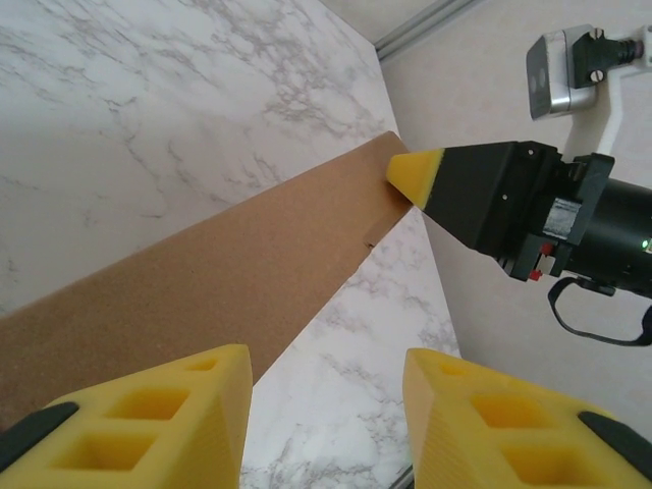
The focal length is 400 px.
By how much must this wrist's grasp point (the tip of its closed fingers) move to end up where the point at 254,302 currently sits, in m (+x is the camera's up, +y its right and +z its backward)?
(0.008, -0.027, -0.053)

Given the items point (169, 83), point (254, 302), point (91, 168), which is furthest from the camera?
point (169, 83)

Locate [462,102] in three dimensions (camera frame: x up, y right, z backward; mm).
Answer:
(270, 264, -762)

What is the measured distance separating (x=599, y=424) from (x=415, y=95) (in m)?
0.841

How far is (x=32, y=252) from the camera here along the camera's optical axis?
0.233 meters

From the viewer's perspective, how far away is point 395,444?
461 millimetres

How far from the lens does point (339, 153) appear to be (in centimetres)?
56.1

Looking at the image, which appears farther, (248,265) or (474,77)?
(474,77)

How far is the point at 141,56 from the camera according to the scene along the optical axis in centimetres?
33.7

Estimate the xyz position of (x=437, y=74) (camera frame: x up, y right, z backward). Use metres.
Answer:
(0.336, 0.226, -0.793)

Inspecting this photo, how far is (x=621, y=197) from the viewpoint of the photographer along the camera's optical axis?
200 millimetres

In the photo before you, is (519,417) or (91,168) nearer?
(519,417)

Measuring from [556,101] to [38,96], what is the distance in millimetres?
316

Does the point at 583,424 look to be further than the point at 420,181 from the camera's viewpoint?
No

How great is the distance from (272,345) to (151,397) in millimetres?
76

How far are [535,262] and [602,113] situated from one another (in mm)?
84

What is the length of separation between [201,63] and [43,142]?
187mm

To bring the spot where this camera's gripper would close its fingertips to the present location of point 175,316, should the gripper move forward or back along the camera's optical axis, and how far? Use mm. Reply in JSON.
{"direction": "forward", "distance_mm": 30}

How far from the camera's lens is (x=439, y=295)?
27.30 inches

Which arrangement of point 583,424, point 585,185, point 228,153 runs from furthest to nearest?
point 228,153
point 585,185
point 583,424

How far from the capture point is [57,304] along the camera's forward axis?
10.4 cm

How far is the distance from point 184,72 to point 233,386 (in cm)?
36.5

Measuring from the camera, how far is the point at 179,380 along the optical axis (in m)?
0.073

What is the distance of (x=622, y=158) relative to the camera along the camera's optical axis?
1.990 ft

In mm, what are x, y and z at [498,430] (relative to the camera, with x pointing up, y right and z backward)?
(-28, 26, -59)

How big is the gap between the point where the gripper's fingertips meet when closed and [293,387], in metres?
0.288

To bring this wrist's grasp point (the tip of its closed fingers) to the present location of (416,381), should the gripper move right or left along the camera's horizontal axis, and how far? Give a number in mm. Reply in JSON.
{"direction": "right", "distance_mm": 18}
